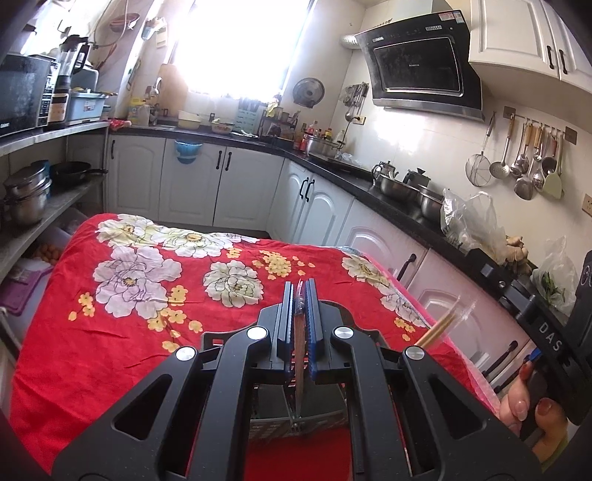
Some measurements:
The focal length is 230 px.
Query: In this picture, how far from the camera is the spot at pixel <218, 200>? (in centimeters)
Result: The spot at pixel <218, 200> sits about 151.2 centimeters away.
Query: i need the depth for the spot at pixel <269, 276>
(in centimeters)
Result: 43.4 centimeters or so.
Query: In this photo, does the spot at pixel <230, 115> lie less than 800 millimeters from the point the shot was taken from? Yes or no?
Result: No.
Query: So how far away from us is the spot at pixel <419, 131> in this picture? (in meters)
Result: Somewhere near 1.152 meters.
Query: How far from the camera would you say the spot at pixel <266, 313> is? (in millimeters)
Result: 95 millimeters from the camera.
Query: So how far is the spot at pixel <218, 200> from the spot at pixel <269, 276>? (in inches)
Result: Best guess: 48.3 inches.
